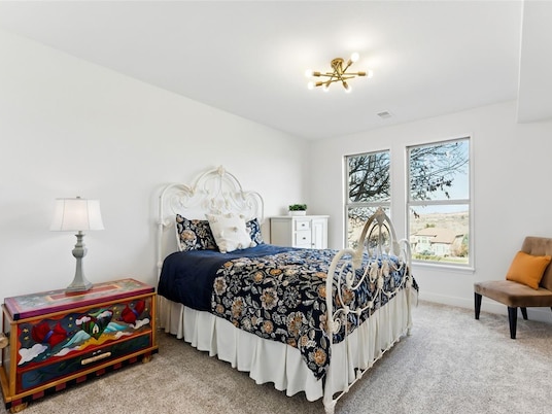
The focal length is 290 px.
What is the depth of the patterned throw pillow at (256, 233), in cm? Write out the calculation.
Endpoints: (251, 219), (259, 245)
Real span ≈ 32.7 cm
Span in the image = √((259 − 251)² + (245 − 219)²) = 27 px
Distance = focal length × real span ÷ span in the image = 290 × 32.7 ÷ 27 = 351.2 cm
